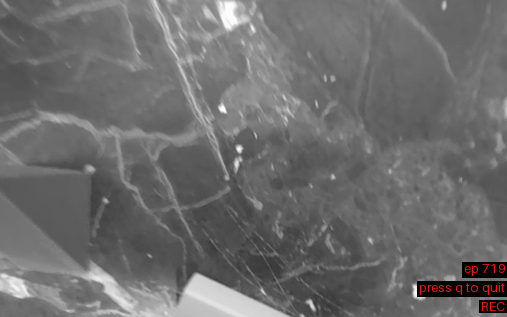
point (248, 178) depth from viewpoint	4 in
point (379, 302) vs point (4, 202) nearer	Point (4, 202)
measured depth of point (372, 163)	4 in
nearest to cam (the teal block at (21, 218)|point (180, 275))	The teal block at (21, 218)
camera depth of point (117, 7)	4 in
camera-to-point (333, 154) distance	4 in
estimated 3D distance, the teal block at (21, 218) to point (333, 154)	4 in
